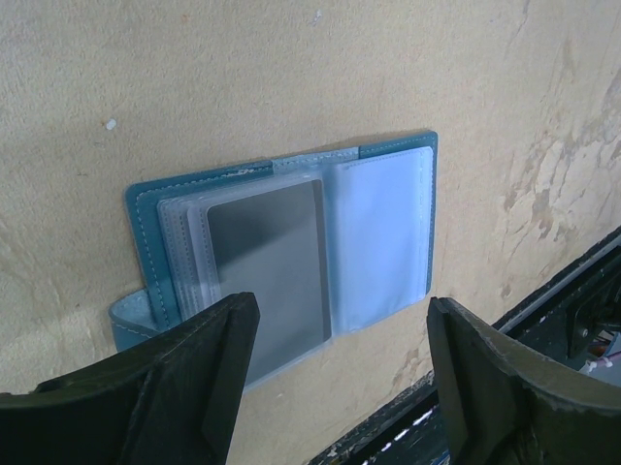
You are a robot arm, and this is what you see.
Operator check: the card holder located at (304,228) left or right of TCP? Reply in plain English. Answer: That's left.
How far ahead of the fingertips is the card holder located at (304,228), measured along the gripper's pointing direction? Reply in plain English. Answer: The card holder located at (304,228): 4.5 centimetres.
